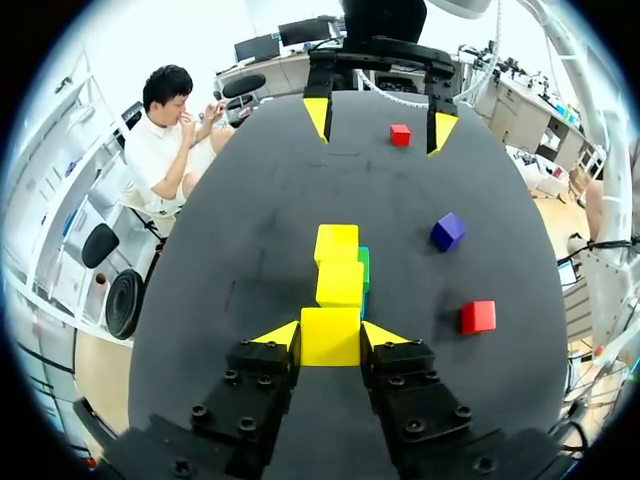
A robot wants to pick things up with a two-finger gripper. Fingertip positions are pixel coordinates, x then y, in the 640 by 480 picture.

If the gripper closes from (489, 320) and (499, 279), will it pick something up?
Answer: No

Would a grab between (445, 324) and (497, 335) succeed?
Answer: Yes

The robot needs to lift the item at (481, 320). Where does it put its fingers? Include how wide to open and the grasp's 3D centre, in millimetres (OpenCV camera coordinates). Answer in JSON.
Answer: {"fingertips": [[462, 300], [486, 338]], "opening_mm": 56, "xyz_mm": [160, 83, 181]}

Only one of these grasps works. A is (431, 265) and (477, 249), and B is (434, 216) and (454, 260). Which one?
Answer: B

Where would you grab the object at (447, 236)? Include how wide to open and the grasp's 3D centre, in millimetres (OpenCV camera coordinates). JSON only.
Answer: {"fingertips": [[423, 246], [468, 231]], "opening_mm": 76, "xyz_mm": [148, -8, 236]}

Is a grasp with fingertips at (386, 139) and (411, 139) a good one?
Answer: Yes

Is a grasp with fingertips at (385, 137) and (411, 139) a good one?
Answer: Yes

